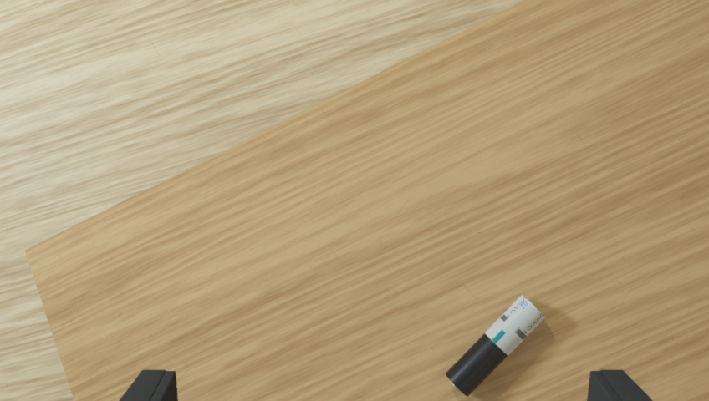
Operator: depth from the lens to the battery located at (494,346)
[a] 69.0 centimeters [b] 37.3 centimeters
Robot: b
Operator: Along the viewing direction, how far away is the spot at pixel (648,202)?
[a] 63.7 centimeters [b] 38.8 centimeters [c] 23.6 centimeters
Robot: b
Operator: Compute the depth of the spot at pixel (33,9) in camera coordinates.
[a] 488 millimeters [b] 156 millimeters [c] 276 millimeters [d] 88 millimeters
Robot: a
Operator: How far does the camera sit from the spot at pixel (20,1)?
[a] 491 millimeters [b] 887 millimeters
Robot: a
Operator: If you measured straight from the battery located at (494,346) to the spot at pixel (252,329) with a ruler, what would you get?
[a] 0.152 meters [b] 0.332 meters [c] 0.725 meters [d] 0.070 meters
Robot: a
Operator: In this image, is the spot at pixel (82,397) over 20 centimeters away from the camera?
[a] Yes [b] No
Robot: a
